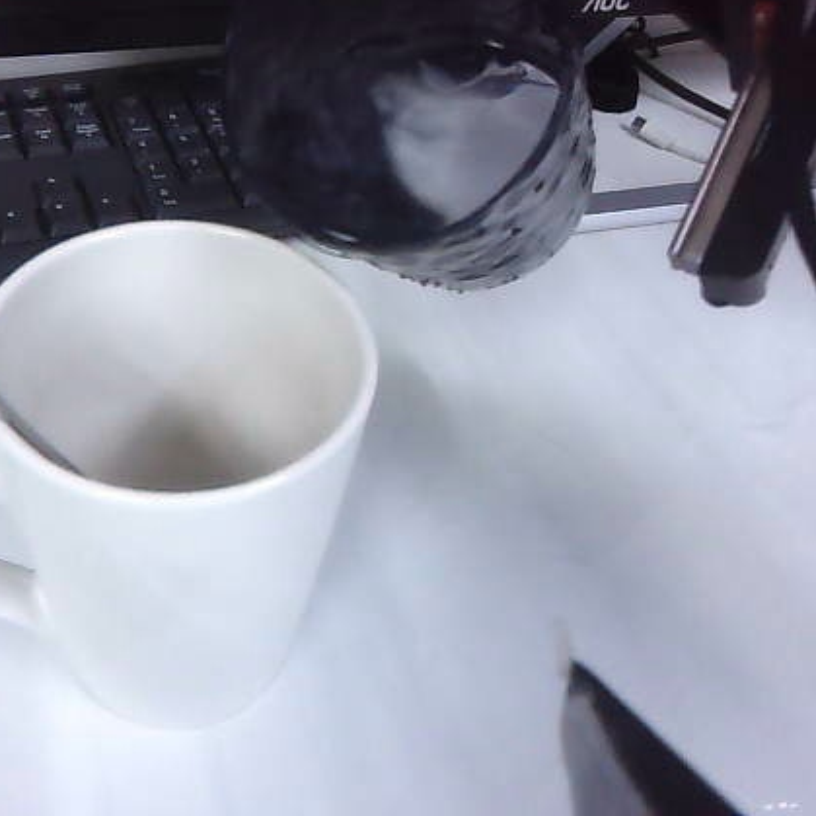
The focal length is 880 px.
is the claw on the left of the white cup? Yes or no? Answer: No
With a forward move of 25cm, do the fingertips end up beyond where they'd be level with the white cup? Yes or no? Answer: Yes
